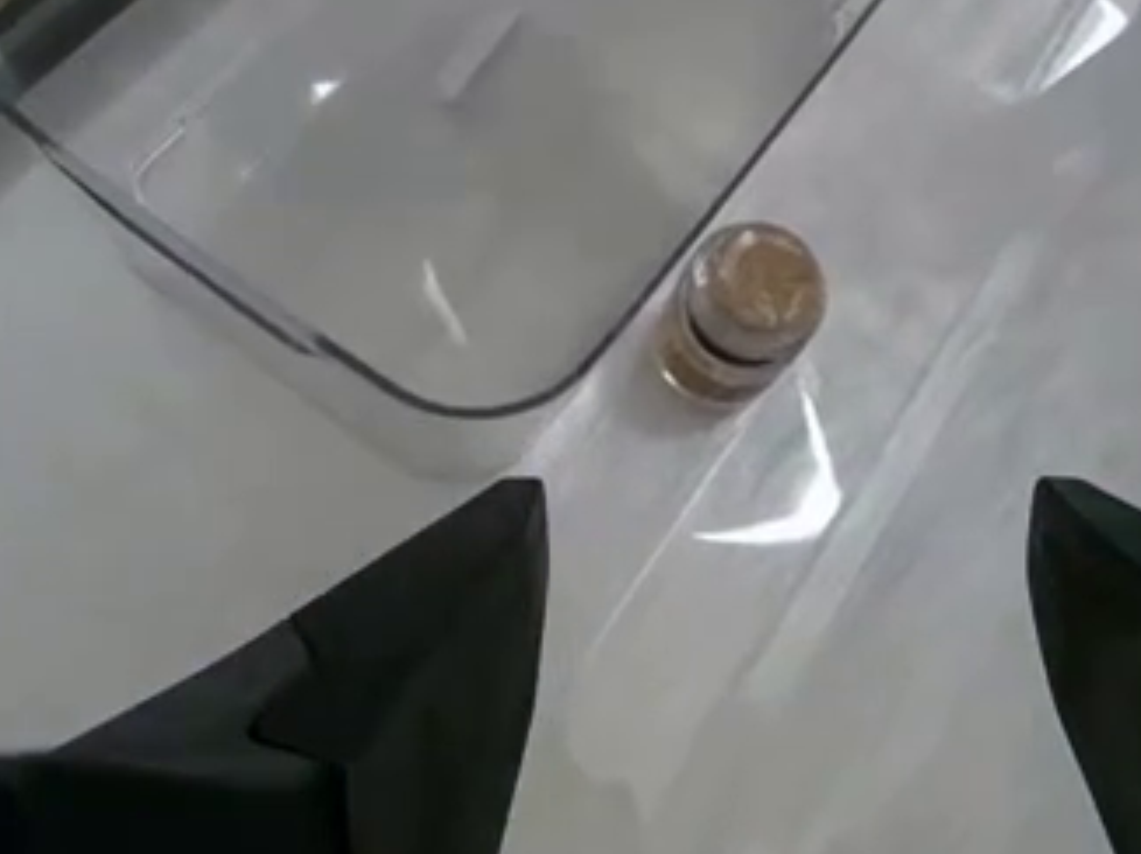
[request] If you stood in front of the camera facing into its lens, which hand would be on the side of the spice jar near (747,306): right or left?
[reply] Left.
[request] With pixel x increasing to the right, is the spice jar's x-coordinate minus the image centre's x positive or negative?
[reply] Positive.
